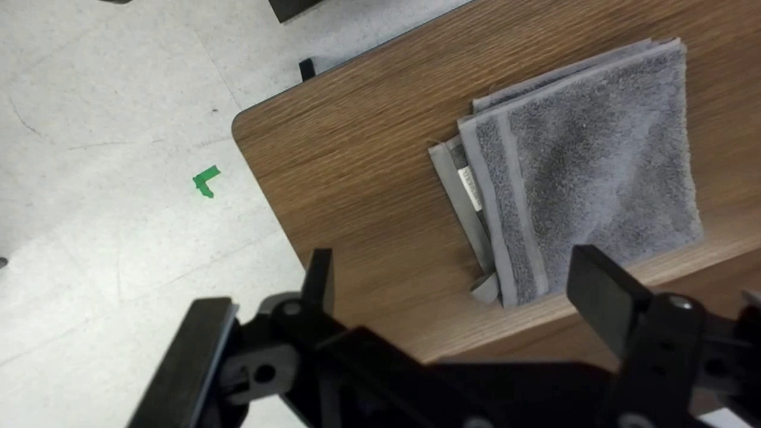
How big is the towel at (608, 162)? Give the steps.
True span ≈ 16.7 cm
Edge pixels: (483, 207), (686, 135)
Span in the image = √((686 - 483)² + (207 - 135)²) = 215 px
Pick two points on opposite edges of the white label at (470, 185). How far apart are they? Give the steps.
True span ≈ 3.9 cm
Edge pixels: (463, 168), (480, 210)
Span in the image = √((480 - 463)² + (210 - 168)²) = 45 px
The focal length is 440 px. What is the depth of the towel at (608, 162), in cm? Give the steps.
Distance from the camera = focal length × true span / span in the image = 440 × 16.7 / 215 = 34.2 cm
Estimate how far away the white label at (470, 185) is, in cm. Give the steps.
Distance from the camera = focal length × true span / span in the image = 440 × 3.9 / 45 = 38.1 cm
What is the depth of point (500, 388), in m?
0.086
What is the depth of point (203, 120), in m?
1.063
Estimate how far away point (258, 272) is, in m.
1.196
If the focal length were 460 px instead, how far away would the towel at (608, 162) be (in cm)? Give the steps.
Distance from the camera = focal length × true span / span in the image = 460 × 16.7 / 215 = 35.7 cm
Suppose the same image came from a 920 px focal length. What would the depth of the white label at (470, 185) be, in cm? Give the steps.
Distance from the camera = focal length × true span / span in the image = 920 × 3.9 / 45 = 79.7 cm
